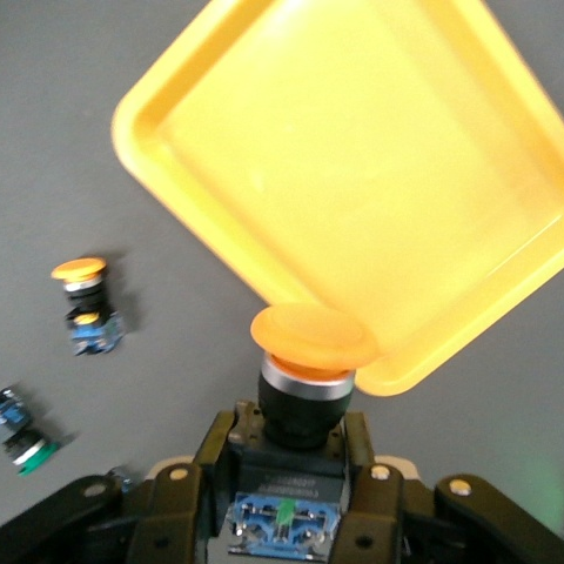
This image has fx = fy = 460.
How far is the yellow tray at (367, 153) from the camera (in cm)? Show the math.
True size: about 26.6 cm
Edge pixels: (248, 282), (496, 24)
Apparent size = sqrt((496 - 248)^2 + (282 - 24)^2) = 358 px
Distance = focal length * true size / apparent size = 460 * 26.6 / 358 = 34.2 cm
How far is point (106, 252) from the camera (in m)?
0.39
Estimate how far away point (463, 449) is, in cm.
48.0
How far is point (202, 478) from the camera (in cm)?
12.0
